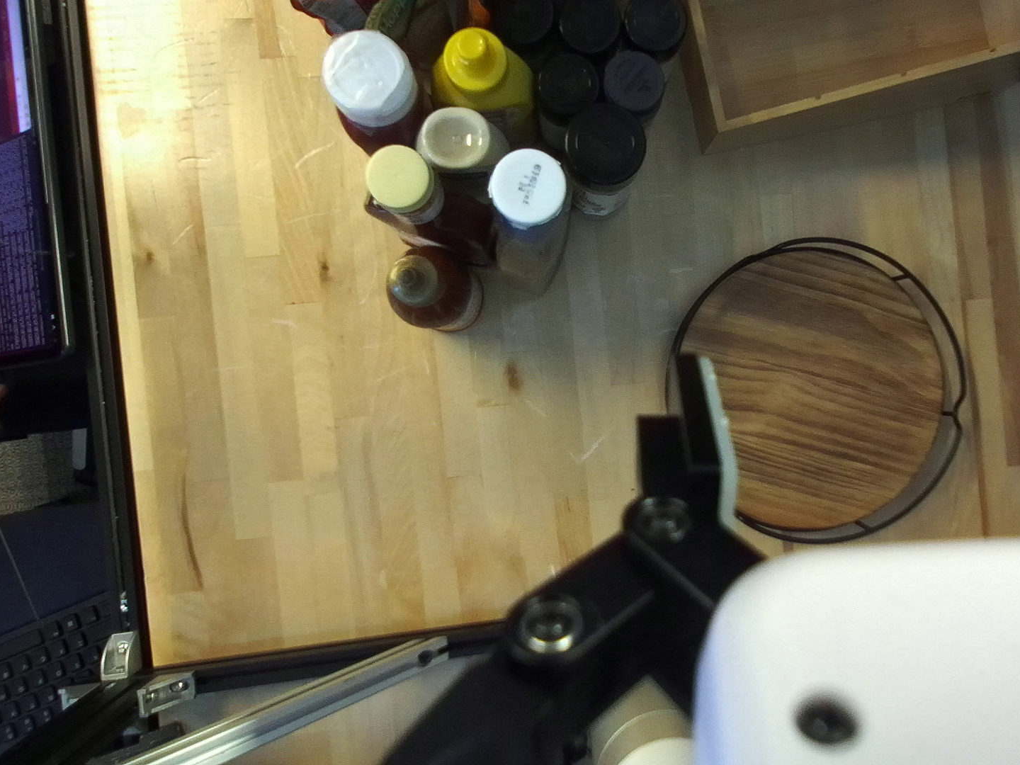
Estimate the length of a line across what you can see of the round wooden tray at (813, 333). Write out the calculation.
Physical size ≈ 22.8 cm
Edge pixels: (774, 253), (870, 515)
Size in pixels = √((870 - 774)² + (515 - 253)²) = 279 px
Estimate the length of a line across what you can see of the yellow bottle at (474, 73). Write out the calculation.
Physical size ≈ 7.1 cm
Edge pixels: (441, 55), (533, 107)
Size in pixels = √((533 - 441)² + (107 - 55)²) = 106 px
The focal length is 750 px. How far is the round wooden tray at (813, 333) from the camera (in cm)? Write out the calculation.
Depth = focal length · physical size / size in pixels = 750 · 22.8 / 279 = 61.3 cm
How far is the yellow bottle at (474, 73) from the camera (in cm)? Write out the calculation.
Depth = focal length · physical size / size in pixels = 750 · 7.1 / 106 = 50.2 cm
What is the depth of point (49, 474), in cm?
138.9
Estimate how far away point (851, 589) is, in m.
0.075
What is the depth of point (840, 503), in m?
0.609
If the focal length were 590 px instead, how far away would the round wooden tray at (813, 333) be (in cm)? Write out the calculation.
Depth = focal length · physical size / size in pixels = 590 · 22.8 / 279 = 48.2 cm
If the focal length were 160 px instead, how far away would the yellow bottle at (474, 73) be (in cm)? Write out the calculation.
Depth = focal length · physical size / size in pixels = 160 · 7.1 / 106 = 10.7 cm
